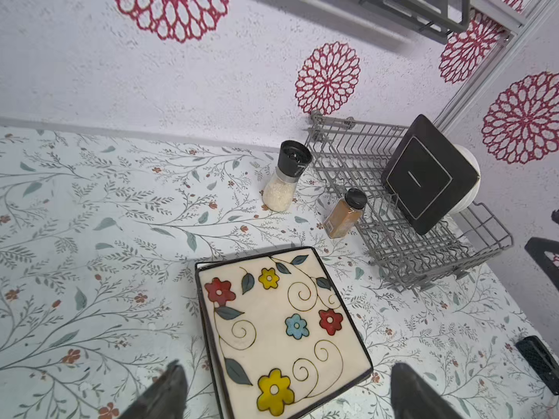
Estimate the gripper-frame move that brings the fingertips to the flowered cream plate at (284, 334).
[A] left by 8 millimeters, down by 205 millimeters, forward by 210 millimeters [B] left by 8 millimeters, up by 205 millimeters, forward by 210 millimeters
A
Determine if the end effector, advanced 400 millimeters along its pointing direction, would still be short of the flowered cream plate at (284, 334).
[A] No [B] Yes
A
